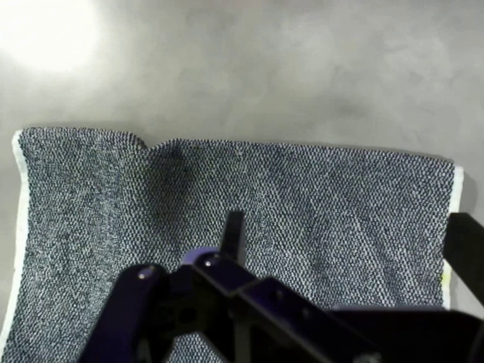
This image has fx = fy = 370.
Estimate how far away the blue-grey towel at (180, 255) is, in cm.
35.0
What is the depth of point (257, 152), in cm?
33.7
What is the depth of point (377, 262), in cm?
32.3
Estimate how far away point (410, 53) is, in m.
0.346
